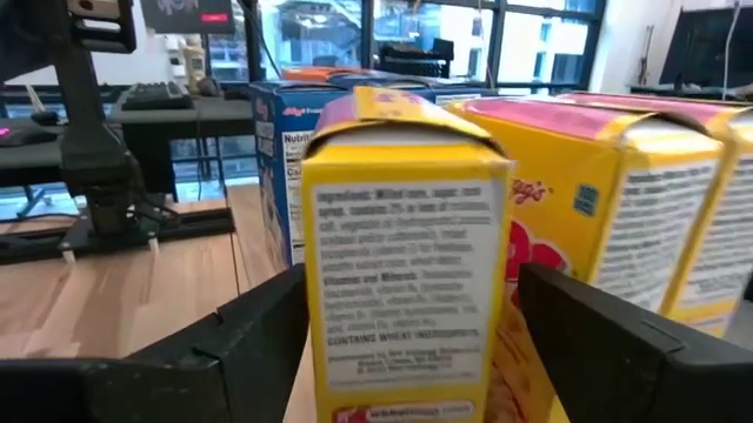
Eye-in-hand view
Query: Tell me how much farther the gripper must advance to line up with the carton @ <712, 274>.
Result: About 8 millimetres.
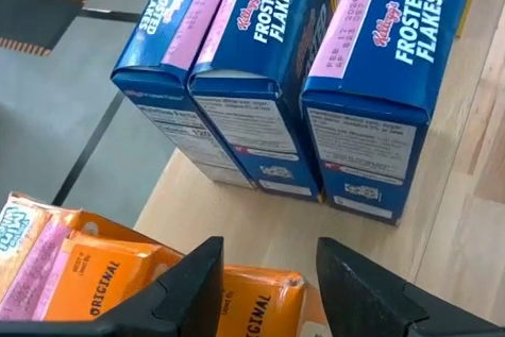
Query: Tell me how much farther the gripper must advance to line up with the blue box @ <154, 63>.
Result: About 57 millimetres.
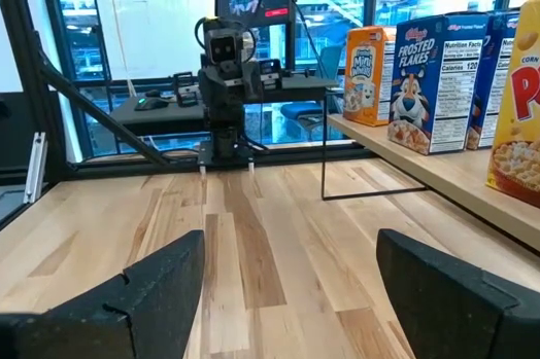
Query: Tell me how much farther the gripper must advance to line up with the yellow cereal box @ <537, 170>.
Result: About 99 millimetres.
